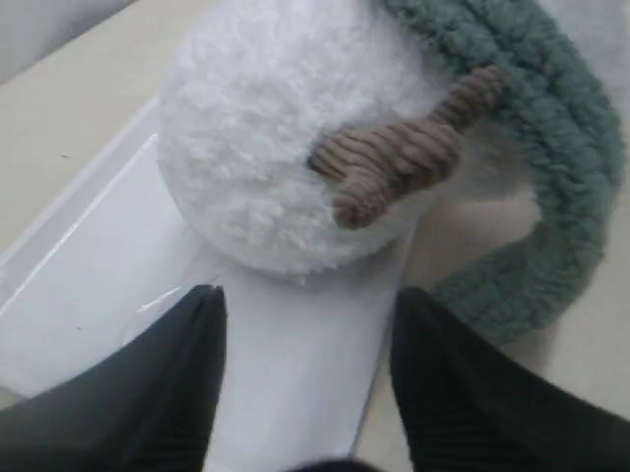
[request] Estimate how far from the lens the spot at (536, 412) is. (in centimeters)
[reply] 6.6 centimeters
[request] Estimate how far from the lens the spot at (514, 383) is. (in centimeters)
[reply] 7.5 centimeters
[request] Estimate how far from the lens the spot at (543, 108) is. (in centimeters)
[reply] 14.3 centimeters
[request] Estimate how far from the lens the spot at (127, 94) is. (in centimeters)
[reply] 35.9 centimeters
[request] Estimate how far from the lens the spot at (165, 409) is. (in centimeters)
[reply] 7.6 centimeters
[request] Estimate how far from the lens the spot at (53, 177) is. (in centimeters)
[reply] 30.4 centimeters
